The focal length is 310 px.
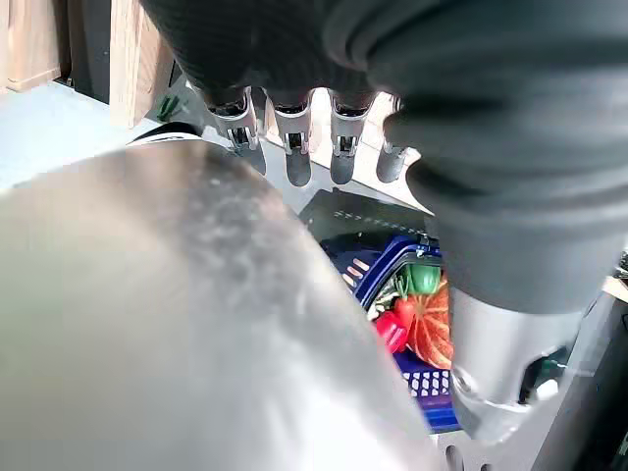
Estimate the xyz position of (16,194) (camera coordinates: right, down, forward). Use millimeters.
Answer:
(-83, -16, 83)

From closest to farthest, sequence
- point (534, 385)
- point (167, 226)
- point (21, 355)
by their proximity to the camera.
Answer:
point (21, 355)
point (534, 385)
point (167, 226)

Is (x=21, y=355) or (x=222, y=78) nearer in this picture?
(x=21, y=355)

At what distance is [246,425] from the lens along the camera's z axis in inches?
2.97

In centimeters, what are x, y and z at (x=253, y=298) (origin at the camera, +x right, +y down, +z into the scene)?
(-2.1, 1.4, 9.6)

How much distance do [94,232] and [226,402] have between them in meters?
0.07

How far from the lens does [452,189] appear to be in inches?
2.45

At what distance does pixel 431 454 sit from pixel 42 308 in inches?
3.95

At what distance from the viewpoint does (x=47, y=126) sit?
0.18m

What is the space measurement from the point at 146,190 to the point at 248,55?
0.06m

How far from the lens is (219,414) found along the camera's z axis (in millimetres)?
75

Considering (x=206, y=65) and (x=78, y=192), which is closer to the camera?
(x=206, y=65)

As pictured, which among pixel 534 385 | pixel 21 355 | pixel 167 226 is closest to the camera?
pixel 21 355

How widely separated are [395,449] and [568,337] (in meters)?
0.05

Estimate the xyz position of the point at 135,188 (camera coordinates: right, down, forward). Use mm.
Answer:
(-65, -23, 109)

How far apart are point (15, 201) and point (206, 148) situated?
0.06 metres

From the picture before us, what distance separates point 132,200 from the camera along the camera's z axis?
10.5 centimetres

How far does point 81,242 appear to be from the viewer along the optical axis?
3.60 inches

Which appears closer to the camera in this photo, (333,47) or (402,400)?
(333,47)

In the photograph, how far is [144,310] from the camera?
85 millimetres

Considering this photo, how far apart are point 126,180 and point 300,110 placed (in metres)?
0.07

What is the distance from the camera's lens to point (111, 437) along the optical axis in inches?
2.61

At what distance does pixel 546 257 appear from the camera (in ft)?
0.20
